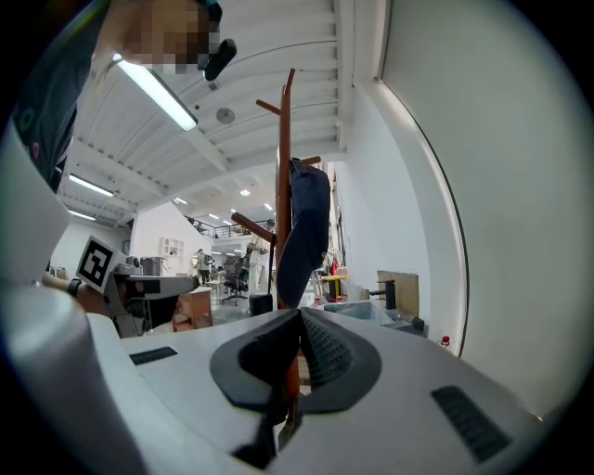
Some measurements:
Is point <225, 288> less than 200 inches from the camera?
Yes.
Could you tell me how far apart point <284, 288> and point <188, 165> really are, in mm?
3337 millimetres.
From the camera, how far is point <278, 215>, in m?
0.261 metres.
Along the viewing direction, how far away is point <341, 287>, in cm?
268.7 centimetres.
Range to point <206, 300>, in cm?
204.8 centimetres.
